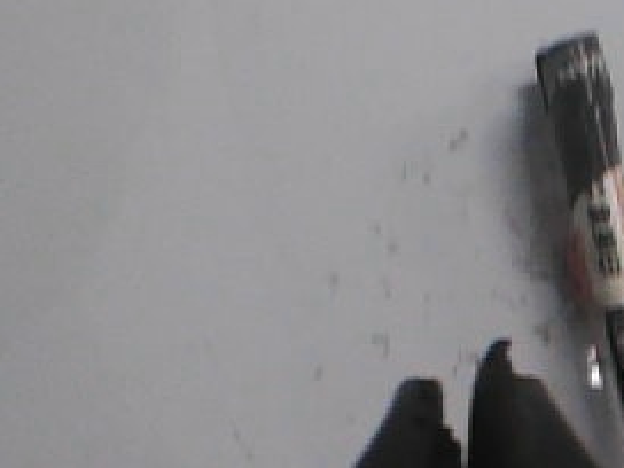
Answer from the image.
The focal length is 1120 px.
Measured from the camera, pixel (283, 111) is 14.5 inches away.
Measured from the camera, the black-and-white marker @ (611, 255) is 12.5 inches away.
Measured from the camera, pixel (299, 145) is 14.4 inches away.
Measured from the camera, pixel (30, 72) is 15.0 inches away.
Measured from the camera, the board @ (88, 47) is 15.0 inches away.
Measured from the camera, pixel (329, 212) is 14.2 inches away.
